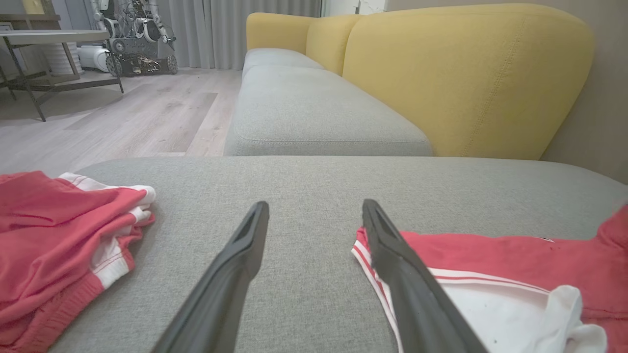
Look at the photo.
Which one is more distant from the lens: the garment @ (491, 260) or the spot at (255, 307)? the garment @ (491, 260)
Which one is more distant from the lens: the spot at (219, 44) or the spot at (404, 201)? the spot at (219, 44)
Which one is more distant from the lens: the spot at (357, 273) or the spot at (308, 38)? the spot at (308, 38)
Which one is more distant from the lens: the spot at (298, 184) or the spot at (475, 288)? the spot at (298, 184)
